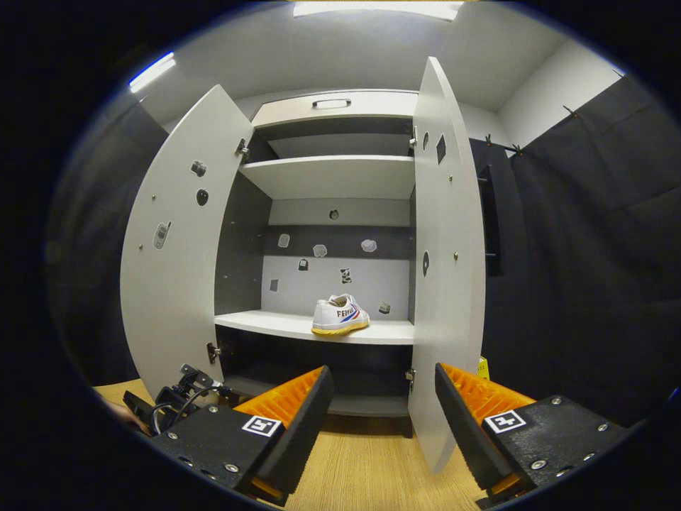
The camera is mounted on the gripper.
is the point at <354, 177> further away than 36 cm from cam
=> Yes
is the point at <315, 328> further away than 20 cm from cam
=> Yes
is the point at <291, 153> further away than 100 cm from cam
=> No
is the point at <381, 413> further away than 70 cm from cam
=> No
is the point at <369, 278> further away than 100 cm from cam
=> No
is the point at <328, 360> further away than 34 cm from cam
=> Yes
